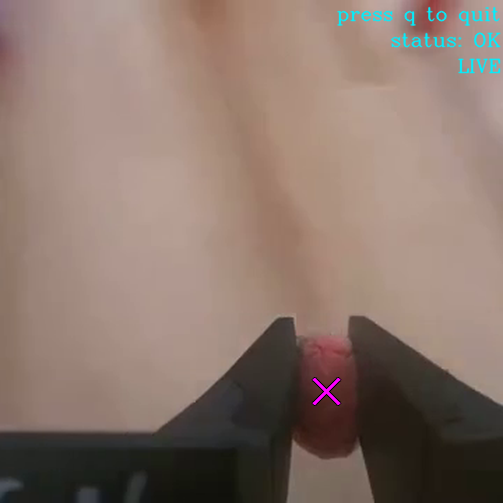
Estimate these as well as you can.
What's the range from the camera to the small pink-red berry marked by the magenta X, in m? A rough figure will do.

0.09

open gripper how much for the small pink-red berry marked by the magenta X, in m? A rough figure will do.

0.01

